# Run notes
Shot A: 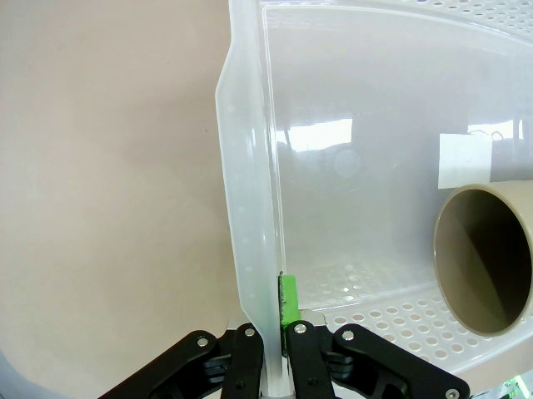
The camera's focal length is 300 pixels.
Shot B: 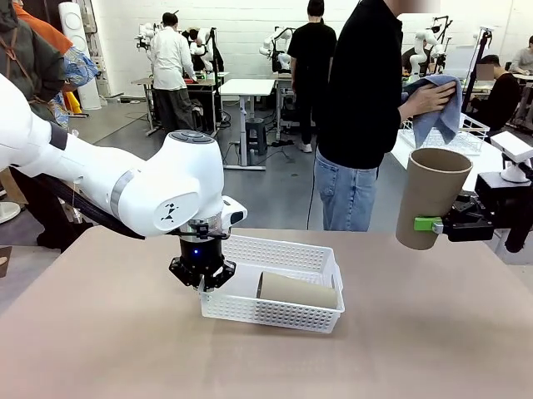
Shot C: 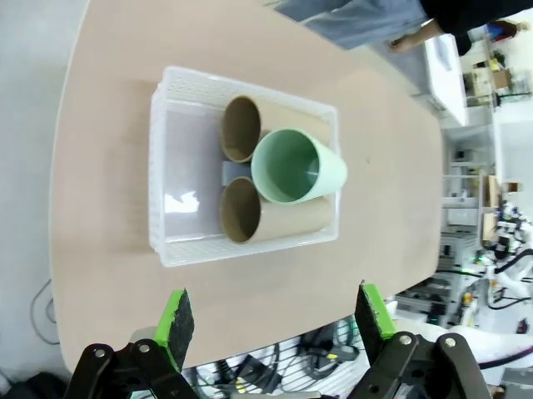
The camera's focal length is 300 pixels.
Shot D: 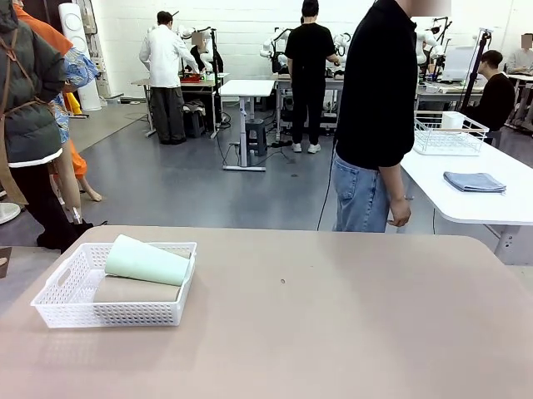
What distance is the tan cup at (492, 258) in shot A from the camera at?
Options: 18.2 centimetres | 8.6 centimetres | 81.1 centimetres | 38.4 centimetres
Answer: 18.2 centimetres
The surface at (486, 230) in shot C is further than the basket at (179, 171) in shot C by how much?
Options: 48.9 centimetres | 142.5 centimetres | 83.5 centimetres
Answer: 142.5 centimetres
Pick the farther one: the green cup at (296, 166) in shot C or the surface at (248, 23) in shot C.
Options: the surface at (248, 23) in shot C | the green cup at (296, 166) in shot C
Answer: the surface at (248, 23) in shot C
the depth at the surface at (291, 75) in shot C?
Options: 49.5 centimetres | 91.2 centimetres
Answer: 49.5 centimetres
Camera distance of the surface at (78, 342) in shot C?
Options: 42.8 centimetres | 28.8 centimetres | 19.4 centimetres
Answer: 28.8 centimetres
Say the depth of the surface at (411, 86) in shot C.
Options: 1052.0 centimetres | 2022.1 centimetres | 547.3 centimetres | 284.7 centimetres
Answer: 284.7 centimetres
